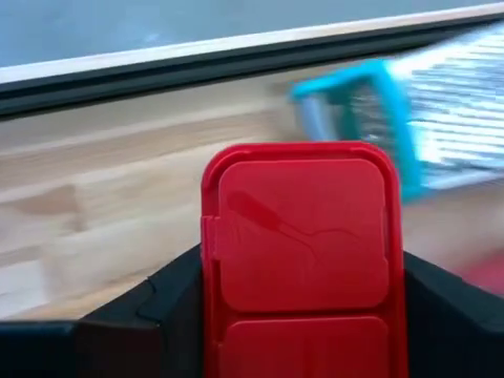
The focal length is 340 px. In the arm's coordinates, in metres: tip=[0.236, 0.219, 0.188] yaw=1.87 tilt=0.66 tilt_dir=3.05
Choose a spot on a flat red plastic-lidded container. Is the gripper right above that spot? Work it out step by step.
Flat red plastic-lidded container: at (300, 252)
Going straight down, the gripper lands at: (294, 251)
Offset right in the image ≈ -0.012 m
Offset up in the image ≈ -0.002 m
Image right, in the arm's axes = (cos(yaw), sin(yaw)) = (cos(1.87), sin(1.87)) = (-0.295, 0.956)
Image up, in the arm's axes = (-sin(yaw), cos(yaw)) = (-0.956, -0.295)
Move = offset right × image right + offset up × image up = -0.012 × (-0.295, 0.956) + (-0.002) × (-0.956, -0.295) = (0.005, -0.011) m
New position = tip + move = (0.236, 0.219) + (0.005, -0.011) = (0.241, 0.208) m
Distance to move = √(0.005² + (-0.011)²) = 0.012 m
Lined up (within 0.02 m)? 0.012 < 0.02, so yes
